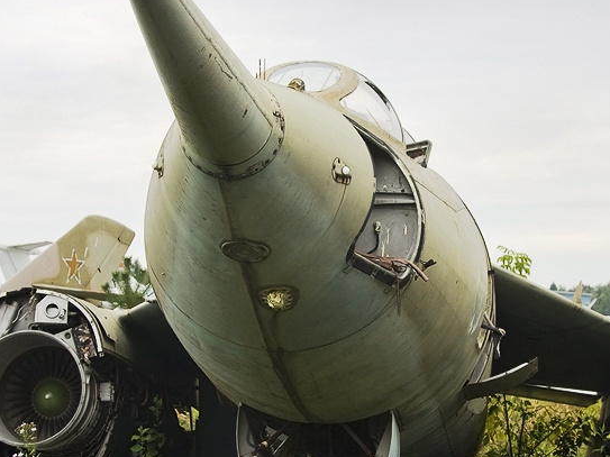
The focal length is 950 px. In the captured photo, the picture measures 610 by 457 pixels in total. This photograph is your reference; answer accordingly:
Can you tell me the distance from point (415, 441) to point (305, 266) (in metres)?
2.02

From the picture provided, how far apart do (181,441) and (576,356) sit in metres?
3.03

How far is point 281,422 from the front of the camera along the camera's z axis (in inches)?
210

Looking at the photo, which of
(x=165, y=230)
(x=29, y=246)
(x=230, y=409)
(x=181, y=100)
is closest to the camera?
(x=181, y=100)

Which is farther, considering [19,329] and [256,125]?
[19,329]

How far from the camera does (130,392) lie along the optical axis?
6.66 m

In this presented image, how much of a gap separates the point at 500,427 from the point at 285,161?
6.49 metres

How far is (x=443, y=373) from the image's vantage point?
16.0ft

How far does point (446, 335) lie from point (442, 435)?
1224mm

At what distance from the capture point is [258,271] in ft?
12.5

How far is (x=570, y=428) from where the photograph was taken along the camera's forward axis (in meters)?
7.72

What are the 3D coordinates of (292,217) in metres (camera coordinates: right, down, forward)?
(-0.05, -0.04, 3.72)

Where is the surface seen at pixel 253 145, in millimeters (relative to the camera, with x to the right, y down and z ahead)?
(-190, -305, 3504)

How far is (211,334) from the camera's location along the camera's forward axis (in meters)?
4.19

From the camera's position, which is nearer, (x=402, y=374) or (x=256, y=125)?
(x=256, y=125)

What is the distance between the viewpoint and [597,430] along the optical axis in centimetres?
703

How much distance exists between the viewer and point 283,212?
368 centimetres

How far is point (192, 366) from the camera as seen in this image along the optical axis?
7.14m

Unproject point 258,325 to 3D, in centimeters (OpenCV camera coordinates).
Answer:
(-20, 41, 404)

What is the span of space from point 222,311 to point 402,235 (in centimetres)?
93

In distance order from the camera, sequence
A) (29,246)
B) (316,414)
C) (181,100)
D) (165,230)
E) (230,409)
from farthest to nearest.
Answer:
(29,246) → (230,409) → (316,414) → (165,230) → (181,100)

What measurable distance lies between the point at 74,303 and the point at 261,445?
1.92 meters

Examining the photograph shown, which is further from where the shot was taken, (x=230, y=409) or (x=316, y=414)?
(x=230, y=409)
